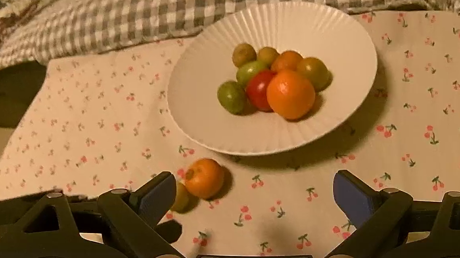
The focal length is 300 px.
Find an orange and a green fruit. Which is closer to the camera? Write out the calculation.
Orange: pixel (291, 96), depth ≈ 24.6 cm
Green fruit: pixel (231, 96), depth ≈ 28.1 cm
Compare the depths: 24.6 < 28.1
Answer: orange
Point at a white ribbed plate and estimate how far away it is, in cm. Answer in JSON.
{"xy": [322, 31], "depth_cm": 32.2}
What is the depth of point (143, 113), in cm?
34.4
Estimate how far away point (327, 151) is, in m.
0.254
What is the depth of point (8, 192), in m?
0.320
